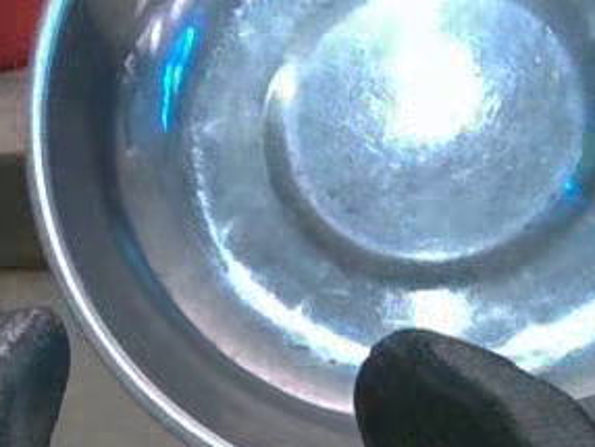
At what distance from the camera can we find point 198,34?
0.173 m

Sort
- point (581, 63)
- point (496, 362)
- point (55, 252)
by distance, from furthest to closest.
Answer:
1. point (581, 63)
2. point (55, 252)
3. point (496, 362)

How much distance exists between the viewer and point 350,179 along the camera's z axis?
172 millimetres

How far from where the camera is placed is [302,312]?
16.6 cm

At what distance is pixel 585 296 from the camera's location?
161 mm

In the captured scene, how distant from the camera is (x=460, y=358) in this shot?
89 mm

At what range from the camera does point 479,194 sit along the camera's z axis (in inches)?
6.66

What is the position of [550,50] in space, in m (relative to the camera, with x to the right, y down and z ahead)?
(0.046, -0.032, 0.170)

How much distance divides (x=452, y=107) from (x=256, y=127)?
0.038 metres

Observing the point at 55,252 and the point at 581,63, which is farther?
the point at 581,63

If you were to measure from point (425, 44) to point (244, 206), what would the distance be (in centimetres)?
4.7

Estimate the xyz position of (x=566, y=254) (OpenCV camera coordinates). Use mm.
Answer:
(48, 6, 164)

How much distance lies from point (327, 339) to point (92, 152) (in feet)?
0.189

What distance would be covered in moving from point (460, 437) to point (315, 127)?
102 mm

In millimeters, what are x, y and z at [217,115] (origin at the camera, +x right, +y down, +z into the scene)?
(-17, -22, 174)

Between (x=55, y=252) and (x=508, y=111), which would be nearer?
(x=55, y=252)

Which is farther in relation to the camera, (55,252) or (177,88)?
(177,88)

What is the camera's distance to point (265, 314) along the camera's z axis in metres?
0.165

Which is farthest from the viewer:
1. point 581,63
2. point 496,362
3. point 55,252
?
point 581,63

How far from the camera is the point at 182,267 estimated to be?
165 millimetres

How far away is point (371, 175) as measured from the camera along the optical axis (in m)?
0.172

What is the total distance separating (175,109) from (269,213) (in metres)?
0.029

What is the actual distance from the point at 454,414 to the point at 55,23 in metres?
0.107
